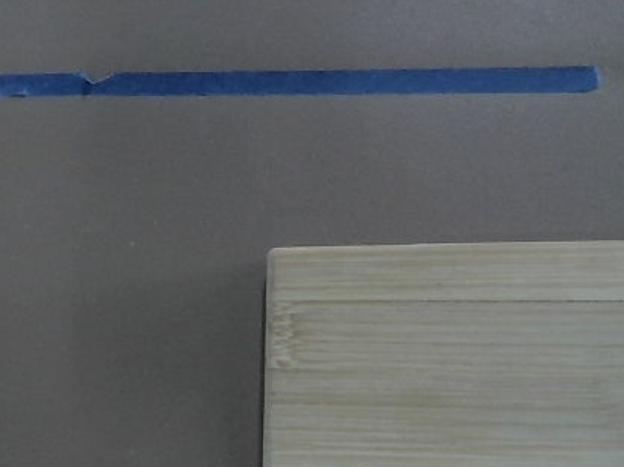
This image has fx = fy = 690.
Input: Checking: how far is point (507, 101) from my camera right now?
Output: 26.4 cm
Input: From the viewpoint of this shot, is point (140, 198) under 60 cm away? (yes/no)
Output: yes
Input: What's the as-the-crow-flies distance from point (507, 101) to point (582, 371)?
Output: 10.3 cm
